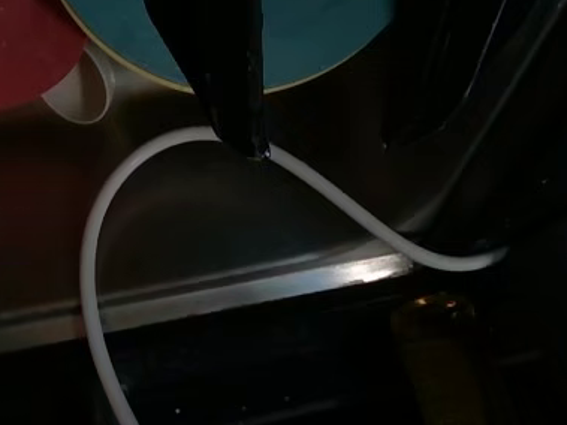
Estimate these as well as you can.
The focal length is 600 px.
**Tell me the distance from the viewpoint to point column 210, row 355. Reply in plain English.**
Point column 210, row 355 sits about 0.462 meters away.

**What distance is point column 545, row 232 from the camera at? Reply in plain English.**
0.395 meters or so.

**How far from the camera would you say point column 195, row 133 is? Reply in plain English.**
Depth: 0.442 meters.

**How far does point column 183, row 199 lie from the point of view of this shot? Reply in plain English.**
That's 0.454 meters.

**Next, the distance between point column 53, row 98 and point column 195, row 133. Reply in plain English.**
Just about 0.116 meters.

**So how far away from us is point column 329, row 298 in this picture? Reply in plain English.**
I'd say 0.455 meters.

